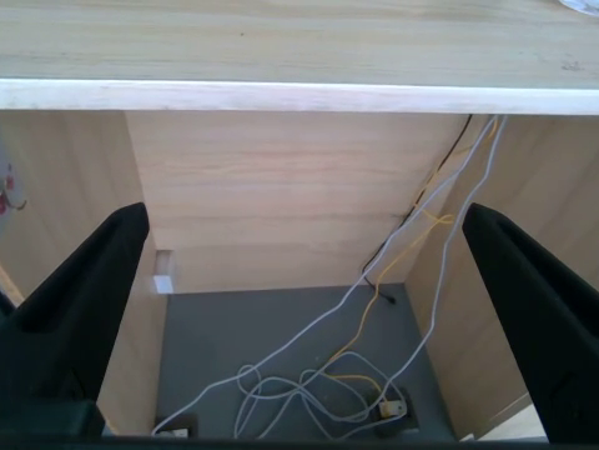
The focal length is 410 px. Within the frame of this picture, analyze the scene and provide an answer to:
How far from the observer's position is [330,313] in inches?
48.17

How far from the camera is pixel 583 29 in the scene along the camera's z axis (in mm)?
362

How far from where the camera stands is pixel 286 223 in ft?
3.466

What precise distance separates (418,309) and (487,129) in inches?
22.78

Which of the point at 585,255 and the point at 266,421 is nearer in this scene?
the point at 585,255

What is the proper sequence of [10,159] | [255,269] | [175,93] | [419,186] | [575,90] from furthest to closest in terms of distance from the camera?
[255,269], [419,186], [10,159], [575,90], [175,93]

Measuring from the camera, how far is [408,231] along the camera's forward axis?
1150 millimetres

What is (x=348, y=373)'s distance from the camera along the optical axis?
112.1 cm

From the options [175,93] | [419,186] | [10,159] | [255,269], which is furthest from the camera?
[255,269]

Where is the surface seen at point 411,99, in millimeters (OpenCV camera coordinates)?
(69, -78, 261)

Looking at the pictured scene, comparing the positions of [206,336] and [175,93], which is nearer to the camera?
[175,93]

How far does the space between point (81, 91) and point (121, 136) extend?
0.546 metres

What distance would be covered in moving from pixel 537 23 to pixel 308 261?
89.4 centimetres

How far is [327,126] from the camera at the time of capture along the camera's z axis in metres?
0.862

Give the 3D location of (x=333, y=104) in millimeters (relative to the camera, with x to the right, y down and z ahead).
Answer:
(20, -73, 251)

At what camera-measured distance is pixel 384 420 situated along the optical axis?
1055 millimetres

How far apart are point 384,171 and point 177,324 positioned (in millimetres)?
702

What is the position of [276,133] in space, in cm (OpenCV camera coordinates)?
(-4.9, -19.0, 85.1)

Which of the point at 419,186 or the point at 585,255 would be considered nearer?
the point at 585,255

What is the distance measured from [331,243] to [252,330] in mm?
336

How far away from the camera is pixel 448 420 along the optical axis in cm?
107.9

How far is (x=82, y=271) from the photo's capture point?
9.7 cm

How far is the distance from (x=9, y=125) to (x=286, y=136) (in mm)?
554
